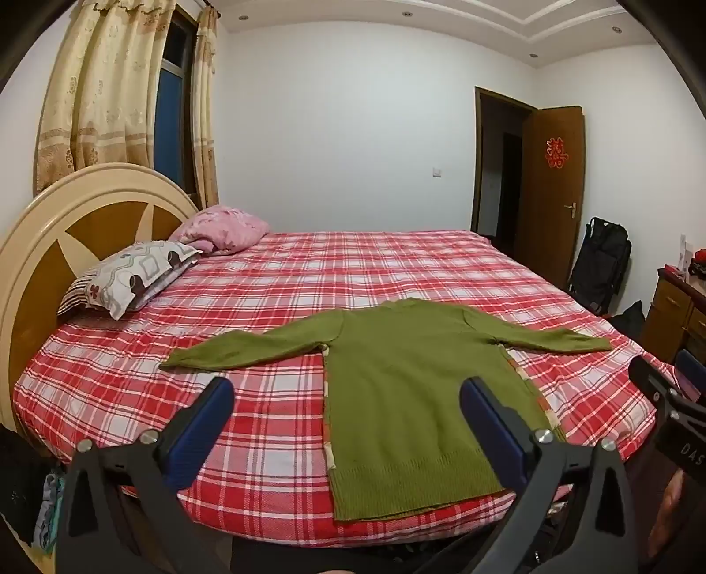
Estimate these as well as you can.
Q: Which sits further from the lens, the point at (246, 169) or the bed at (274, 283)?
A: point at (246, 169)
Q: More than 3.8 metres between the camera and the point at (422, 127)? True or false?
A: False.
Q: The point at (177, 436) — depth? Answer in m.
A: 0.07
Q: Is the point at (361, 354) more distant from the camera than 0.3 metres? True or false?
A: True.
Q: Which object lies further away from the lens, the point at (458, 167) or the point at (513, 144)?
A: point at (513, 144)
